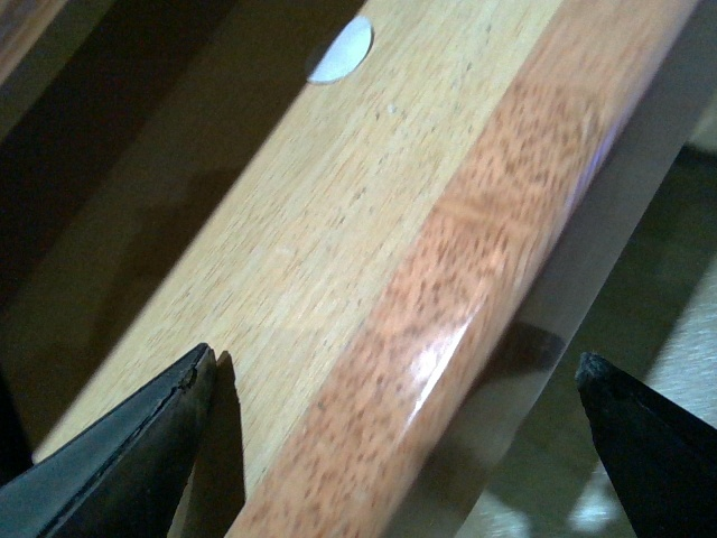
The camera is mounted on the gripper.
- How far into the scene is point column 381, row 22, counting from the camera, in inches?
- 5.1 inches
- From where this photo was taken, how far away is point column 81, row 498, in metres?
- 0.059 metres
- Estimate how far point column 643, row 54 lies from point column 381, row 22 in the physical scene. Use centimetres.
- 7.8 centimetres
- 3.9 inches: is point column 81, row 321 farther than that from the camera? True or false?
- true
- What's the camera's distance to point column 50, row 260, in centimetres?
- 15.1 centimetres
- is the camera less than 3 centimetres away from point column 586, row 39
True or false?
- false
